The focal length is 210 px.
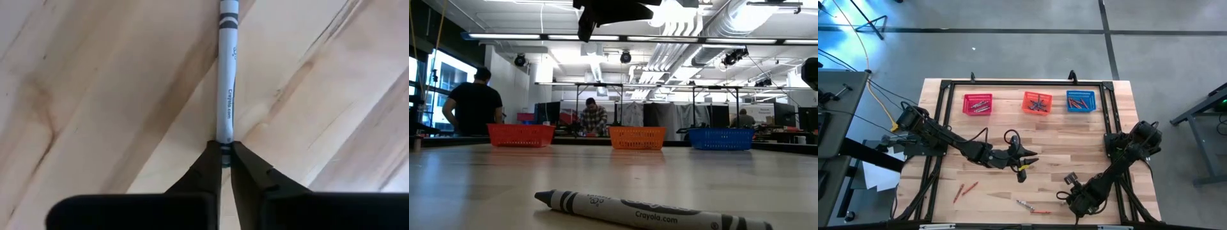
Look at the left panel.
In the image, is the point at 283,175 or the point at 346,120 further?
the point at 346,120

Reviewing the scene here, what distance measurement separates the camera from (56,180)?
0.110 m

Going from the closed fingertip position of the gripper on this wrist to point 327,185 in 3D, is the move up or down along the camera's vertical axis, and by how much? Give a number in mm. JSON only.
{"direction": "down", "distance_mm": 23}

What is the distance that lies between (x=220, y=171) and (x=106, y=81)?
0.070m

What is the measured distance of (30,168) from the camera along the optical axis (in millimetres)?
108

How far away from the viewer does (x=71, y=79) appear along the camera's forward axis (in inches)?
3.91

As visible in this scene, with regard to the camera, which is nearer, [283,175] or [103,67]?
[283,175]

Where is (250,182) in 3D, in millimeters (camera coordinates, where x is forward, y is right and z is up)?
(70, 14, -23)

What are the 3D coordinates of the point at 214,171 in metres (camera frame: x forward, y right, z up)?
(0.072, 0.002, -0.019)

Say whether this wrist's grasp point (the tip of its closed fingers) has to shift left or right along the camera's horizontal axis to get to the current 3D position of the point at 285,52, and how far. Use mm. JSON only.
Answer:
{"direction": "right", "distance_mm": 28}

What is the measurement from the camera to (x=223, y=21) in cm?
9.6

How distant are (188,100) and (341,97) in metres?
0.082

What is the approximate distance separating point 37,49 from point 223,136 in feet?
0.318

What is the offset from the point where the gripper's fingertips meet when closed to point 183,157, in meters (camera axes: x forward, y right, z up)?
(0.003, -0.025, -0.004)

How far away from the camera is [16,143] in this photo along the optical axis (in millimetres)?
104

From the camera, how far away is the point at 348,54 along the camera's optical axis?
0.106 metres

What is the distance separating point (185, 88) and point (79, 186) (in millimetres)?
79

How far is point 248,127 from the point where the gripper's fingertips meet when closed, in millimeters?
16

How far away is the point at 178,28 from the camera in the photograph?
9.8 cm

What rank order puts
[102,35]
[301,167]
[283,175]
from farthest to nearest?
1. [301,167]
2. [102,35]
3. [283,175]

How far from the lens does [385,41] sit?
0.348 feet

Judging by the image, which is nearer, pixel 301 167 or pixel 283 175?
pixel 283 175

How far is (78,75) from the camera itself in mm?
99

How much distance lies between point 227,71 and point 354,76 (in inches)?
2.70

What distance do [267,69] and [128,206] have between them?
9.1cm

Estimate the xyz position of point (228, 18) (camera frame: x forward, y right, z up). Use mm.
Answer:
(96, 9, 45)

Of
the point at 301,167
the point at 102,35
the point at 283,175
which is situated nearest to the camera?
the point at 283,175
